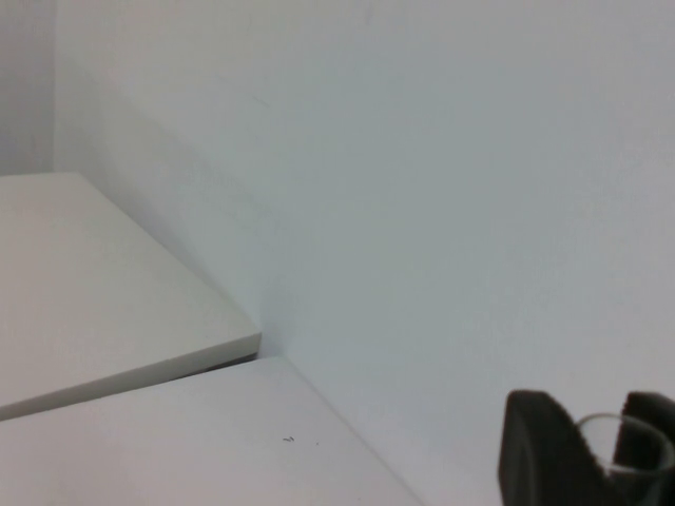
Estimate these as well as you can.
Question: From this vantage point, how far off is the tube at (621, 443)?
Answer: roughly 4.4 in

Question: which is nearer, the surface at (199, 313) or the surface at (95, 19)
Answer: the surface at (199, 313)

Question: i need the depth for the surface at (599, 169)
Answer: roughly 15.8 in

